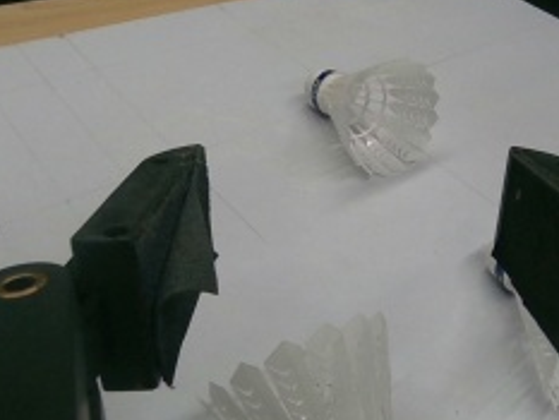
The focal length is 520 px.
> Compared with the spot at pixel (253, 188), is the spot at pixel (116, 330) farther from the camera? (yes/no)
no
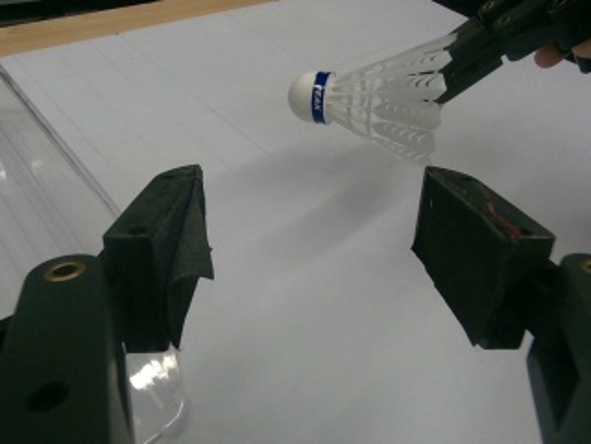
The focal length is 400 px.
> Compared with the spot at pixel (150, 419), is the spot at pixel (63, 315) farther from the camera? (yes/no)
no
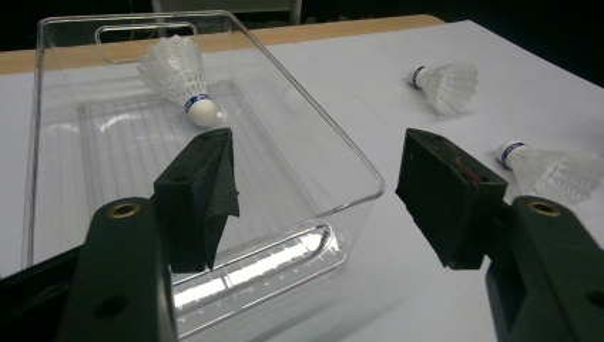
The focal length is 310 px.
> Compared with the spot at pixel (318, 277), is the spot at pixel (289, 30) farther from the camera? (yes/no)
yes
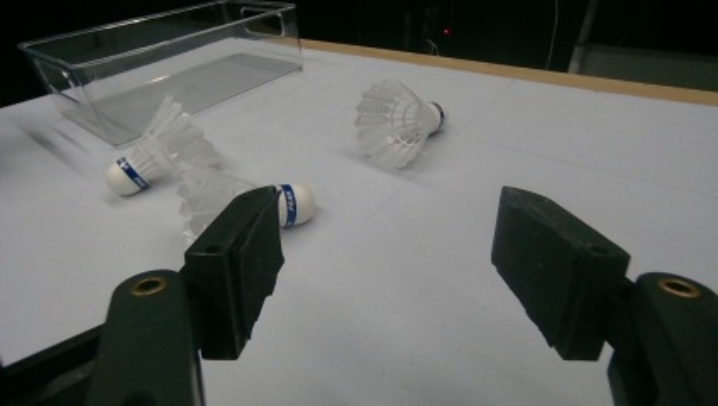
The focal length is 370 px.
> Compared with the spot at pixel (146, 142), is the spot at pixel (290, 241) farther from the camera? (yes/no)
no
